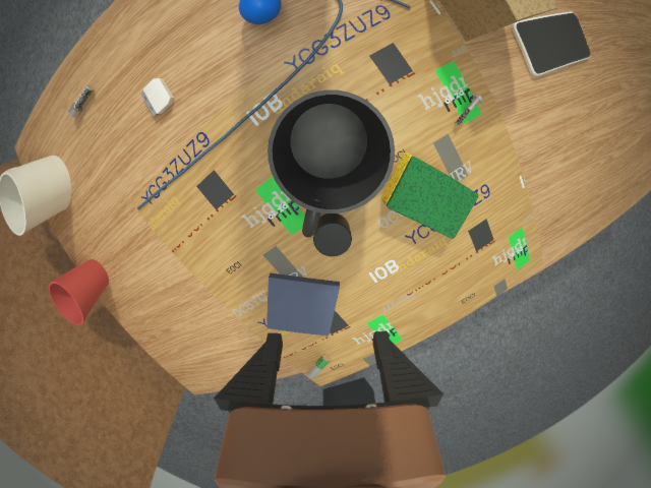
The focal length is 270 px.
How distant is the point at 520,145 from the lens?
251 mm

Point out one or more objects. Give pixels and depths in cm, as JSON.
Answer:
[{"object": "mug", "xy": [331, 154], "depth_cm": 25.8}, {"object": "bolt", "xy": [469, 109], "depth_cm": 22.9}, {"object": "ball", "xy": [259, 10], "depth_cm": 16.8}, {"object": "tile", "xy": [301, 304], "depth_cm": 33.1}, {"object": "cylinder", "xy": [333, 235], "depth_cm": 27.0}, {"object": "battery", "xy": [318, 366], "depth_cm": 38.2}]

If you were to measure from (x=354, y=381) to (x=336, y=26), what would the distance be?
149.0cm

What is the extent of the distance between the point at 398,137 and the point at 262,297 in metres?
0.250

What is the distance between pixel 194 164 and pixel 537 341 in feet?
6.469

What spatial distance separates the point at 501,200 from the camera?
281mm

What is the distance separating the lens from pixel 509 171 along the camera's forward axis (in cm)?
26.4

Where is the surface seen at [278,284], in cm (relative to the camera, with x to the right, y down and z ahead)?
(-5.6, 4.8, 31.8)

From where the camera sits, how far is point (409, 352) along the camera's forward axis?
49.36 inches

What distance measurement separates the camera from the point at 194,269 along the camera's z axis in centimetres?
32.1

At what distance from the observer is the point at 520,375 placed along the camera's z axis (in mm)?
1466

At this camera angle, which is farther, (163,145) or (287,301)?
(287,301)

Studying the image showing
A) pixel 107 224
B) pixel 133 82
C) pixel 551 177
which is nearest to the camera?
pixel 133 82

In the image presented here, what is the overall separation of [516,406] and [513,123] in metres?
2.657

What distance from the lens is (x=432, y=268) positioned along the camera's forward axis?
1.056ft

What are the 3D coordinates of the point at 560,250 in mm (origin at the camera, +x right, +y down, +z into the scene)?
(372, 10, 314)

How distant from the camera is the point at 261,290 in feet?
1.096

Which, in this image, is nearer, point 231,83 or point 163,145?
point 231,83
